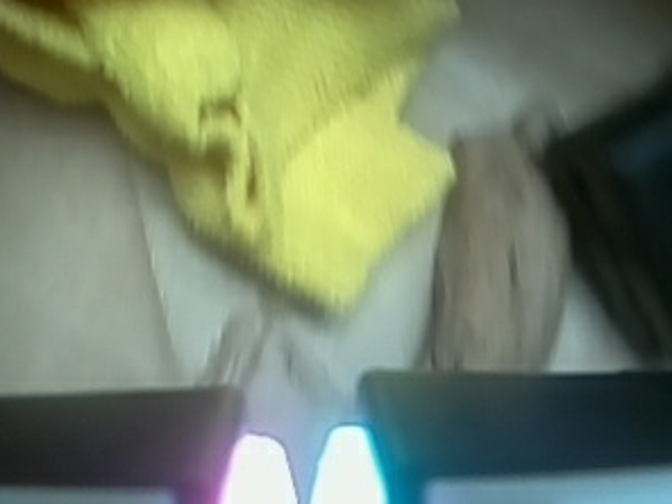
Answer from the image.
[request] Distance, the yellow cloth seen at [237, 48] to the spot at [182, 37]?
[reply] 0.9 cm
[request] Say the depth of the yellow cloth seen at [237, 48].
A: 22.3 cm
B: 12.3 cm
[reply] B
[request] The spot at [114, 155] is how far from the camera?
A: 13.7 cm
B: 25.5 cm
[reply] A
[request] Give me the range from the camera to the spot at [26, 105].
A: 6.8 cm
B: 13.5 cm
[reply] B
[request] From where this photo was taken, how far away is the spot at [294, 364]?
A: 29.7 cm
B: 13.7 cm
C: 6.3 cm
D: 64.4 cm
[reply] B
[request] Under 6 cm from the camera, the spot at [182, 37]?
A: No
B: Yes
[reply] A
